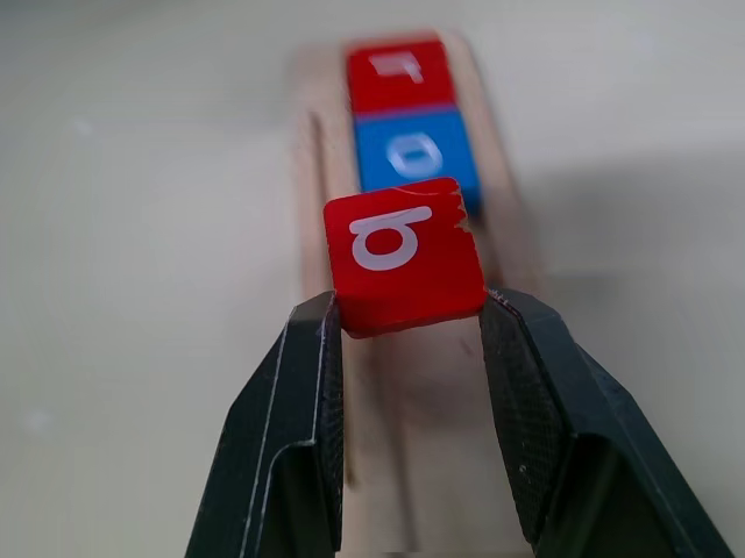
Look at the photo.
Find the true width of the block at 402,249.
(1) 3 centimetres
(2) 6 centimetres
(1)

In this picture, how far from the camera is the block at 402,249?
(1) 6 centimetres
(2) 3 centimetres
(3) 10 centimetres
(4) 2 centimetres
(3)

